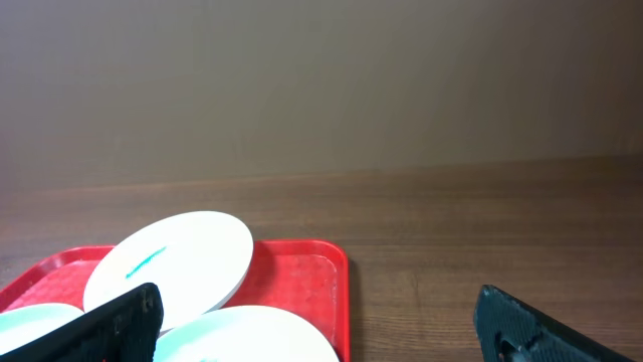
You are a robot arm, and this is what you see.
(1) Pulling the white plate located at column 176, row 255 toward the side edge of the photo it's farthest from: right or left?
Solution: right
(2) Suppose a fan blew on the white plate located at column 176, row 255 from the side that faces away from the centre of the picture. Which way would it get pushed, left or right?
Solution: right
